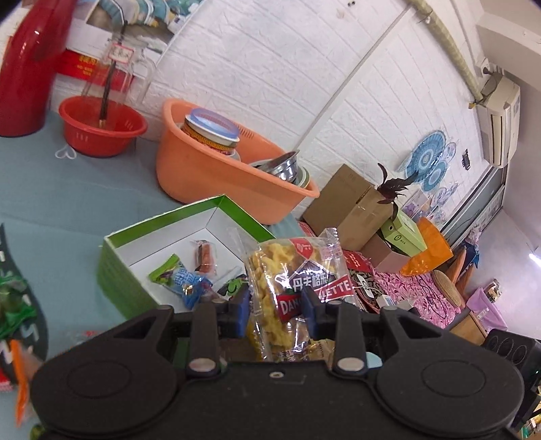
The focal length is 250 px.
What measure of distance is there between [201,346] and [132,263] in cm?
22.8

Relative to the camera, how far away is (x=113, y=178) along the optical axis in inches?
13.08

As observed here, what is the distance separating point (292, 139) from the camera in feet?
2.226

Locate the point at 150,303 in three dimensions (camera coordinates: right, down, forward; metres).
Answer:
(-0.098, 0.055, 0.172)

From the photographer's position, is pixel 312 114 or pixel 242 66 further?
pixel 312 114

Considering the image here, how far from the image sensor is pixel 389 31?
49.9 centimetres

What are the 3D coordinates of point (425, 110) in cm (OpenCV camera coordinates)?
(59.3, -48.6, 79.5)

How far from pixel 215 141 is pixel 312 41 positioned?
1.231ft

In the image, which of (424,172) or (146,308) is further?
(424,172)

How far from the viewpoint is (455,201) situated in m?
1.596

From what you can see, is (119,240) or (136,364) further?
(119,240)

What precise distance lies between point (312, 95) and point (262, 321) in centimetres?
62.5

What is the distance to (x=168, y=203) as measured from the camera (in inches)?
14.87

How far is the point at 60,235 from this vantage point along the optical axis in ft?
0.677

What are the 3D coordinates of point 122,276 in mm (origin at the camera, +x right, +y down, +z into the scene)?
(-127, 36, 178)

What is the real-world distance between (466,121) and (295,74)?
1058mm

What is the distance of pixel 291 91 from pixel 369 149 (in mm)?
400

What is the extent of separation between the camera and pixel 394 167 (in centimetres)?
96.3

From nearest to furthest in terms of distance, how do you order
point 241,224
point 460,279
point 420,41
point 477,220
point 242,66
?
point 241,224 < point 242,66 < point 420,41 < point 477,220 < point 460,279

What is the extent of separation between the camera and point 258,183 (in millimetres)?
394

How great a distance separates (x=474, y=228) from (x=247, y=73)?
300.4cm

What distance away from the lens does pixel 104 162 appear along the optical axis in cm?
34.4

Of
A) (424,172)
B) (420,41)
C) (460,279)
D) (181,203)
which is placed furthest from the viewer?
(460,279)
